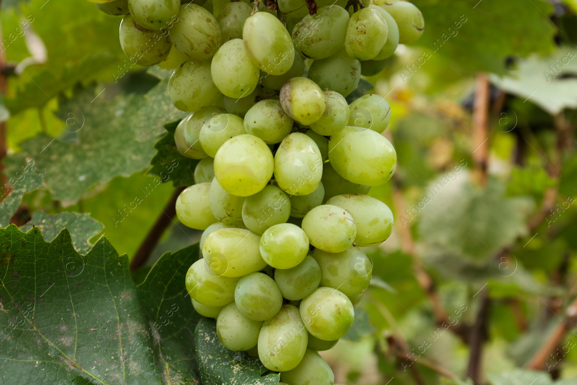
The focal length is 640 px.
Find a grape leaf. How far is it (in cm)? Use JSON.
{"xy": [471, 217], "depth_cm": 47.6}
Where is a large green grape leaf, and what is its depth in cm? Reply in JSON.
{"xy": [89, 144], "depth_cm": 32.5}
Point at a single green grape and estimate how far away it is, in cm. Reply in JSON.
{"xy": [282, 340], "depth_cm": 21.4}
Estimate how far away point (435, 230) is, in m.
0.481
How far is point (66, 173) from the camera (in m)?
0.311
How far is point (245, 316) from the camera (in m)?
0.222
